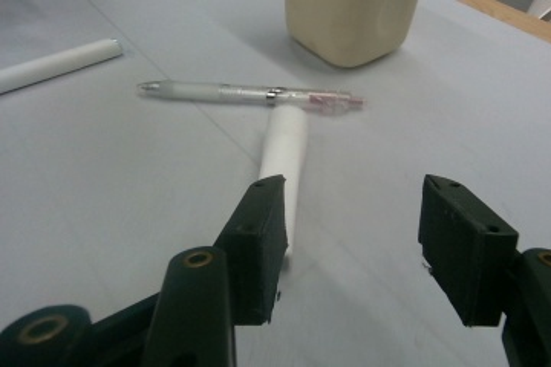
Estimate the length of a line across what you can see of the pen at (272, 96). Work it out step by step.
Physical size ≈ 14.9 cm
Opposite edges: (138, 88), (362, 103)
Size in the image = sqrt((362 - 138)^2 + (103 - 88)^2) = 225 px
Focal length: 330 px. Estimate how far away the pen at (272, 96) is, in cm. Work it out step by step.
Depth = focal length * physical size / size in the image = 330 * 14.9 / 225 = 21.9 cm
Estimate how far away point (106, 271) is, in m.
0.145
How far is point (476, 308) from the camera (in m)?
0.074
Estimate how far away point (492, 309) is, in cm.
7.4
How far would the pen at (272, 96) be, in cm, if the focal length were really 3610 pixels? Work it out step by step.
Depth = focal length * physical size / size in the image = 3610 * 14.9 / 225 = 239.1 cm
